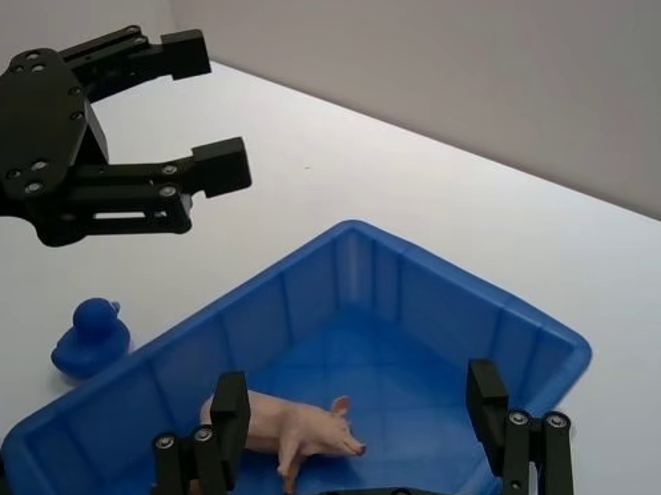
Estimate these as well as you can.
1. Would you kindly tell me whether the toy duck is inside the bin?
No, the toy duck is outside the bin.
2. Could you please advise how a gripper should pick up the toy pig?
Close the gripper gently around the middle of the pig's body and lift it straight up so it clears the sides of the bin.
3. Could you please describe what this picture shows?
A toy pig lies in a blue plastic bin on a white surface, with a blue toy duck beside the bin and black robot grippers in view.
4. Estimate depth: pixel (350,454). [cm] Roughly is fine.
28 cm
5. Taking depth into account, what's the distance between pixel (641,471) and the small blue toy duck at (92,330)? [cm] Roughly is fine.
34 cm
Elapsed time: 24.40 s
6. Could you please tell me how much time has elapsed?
The elapsed time is 24.40 seconds.
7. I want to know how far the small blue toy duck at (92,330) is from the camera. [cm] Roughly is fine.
34 cm
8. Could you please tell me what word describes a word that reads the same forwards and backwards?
A palindrome
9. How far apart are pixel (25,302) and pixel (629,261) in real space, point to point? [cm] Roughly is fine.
48 cm
